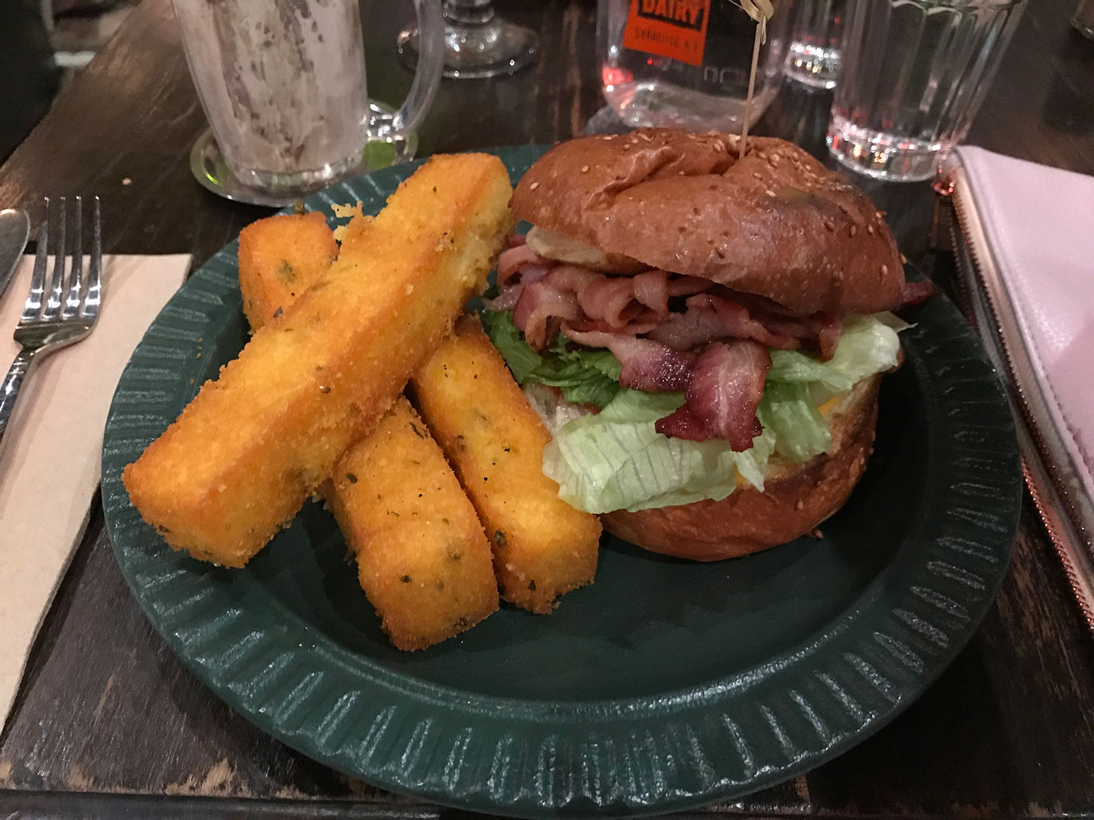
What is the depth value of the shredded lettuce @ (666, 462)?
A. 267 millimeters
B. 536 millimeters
A
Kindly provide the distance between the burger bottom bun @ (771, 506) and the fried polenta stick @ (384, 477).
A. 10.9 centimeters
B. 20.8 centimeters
A
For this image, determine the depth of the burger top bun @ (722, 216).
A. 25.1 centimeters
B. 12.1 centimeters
A
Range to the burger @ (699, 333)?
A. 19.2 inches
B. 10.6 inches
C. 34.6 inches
B
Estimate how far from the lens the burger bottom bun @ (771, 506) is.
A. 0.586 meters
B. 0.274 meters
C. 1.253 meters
B
